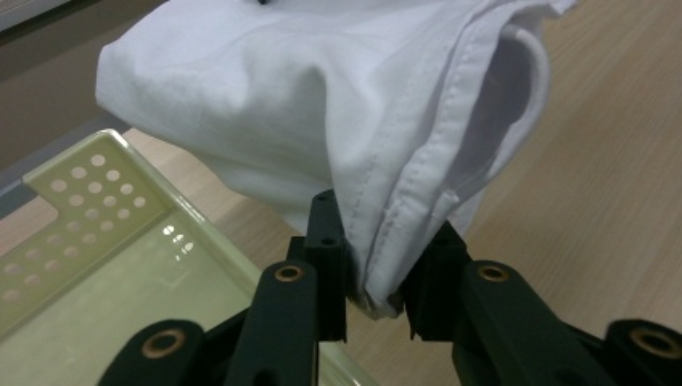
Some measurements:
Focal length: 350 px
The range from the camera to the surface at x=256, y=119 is 4 inches.
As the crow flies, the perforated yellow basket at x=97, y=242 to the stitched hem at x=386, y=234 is 11 inches.
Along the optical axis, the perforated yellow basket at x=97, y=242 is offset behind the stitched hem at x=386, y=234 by 8 inches.
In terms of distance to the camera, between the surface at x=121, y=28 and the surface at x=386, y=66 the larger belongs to the surface at x=121, y=28.
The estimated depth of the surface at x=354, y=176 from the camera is 3 inches.
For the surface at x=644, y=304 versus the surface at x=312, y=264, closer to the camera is the surface at x=312, y=264.
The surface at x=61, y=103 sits 50 inches from the camera.
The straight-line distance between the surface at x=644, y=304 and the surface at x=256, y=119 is 8 inches.
